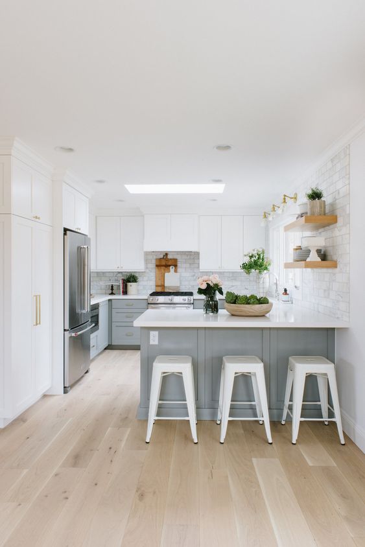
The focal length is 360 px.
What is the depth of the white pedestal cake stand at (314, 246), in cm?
330.3
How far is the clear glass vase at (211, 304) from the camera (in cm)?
350.4
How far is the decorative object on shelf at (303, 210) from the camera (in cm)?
347.7
